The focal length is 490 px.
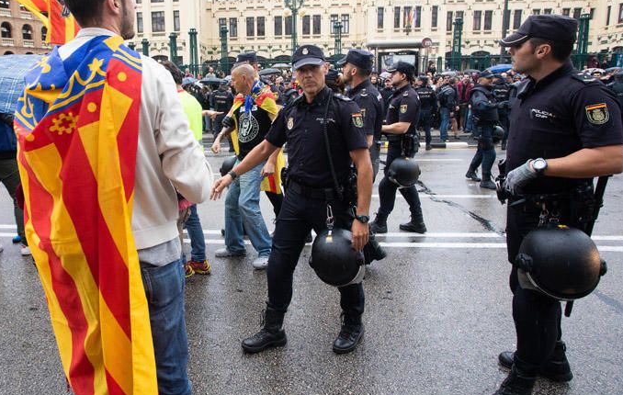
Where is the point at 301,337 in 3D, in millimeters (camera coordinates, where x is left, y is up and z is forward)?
(68, -982, 3443)

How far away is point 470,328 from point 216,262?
2.54 m

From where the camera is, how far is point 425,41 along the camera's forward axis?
93.3 feet

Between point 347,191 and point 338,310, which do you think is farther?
point 338,310

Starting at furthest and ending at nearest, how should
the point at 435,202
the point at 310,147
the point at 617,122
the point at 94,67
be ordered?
1. the point at 435,202
2. the point at 310,147
3. the point at 617,122
4. the point at 94,67

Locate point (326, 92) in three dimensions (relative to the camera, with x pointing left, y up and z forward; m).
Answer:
(-0.10, 0.68, 3.14)

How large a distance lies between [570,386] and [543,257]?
101cm

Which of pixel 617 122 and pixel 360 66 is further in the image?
pixel 360 66

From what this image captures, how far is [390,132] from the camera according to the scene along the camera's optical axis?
5.57 m

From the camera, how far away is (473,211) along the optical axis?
6733mm

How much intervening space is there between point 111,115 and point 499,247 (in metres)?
4.58

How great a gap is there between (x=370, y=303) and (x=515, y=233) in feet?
5.05

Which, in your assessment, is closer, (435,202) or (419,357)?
(419,357)

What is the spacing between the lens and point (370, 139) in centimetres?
508

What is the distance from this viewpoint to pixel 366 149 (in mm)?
3074

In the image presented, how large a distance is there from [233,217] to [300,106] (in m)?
2.10

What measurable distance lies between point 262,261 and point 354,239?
73.5 inches

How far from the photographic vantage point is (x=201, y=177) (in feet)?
5.85

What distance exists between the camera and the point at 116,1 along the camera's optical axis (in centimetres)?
172

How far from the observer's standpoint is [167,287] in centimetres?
191

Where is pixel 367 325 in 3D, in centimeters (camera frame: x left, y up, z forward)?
(-41, -94, 360)

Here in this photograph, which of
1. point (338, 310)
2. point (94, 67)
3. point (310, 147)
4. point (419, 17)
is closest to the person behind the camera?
point (94, 67)

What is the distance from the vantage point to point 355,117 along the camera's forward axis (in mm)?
3072
